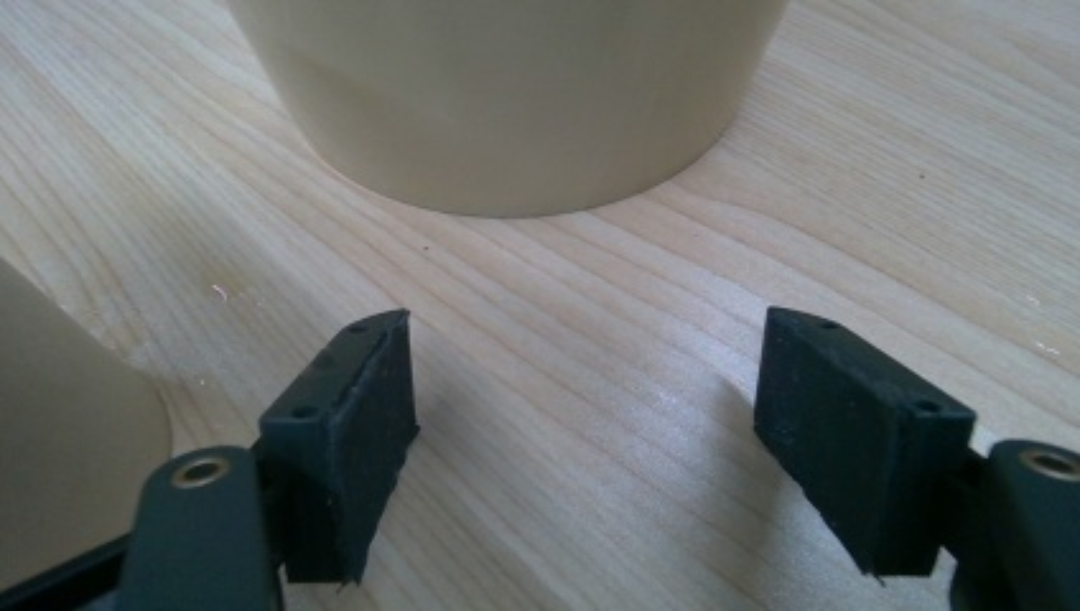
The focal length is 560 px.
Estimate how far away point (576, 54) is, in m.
0.095
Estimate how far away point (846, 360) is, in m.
0.074
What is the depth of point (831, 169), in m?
0.139
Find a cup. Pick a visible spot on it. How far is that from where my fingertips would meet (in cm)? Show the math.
Where the fingertips would meet: at (582, 337), depth ≈ 11.2 cm
Cup: at (508, 108), depth ≈ 10.3 cm
Ahead = object depth - fingertip depth = 10.3 - 11.2 = -0.9 cm
Right of the fingertips ≈ -1.5 cm
Down from the fingertips ≈ -4.3 cm
Distance = sqrt(ahead^2 + right^2 + down^2) = sqrt((-0.9)^2 + (-1.5)^2 + (-4.3)^2) = 4.6 cm
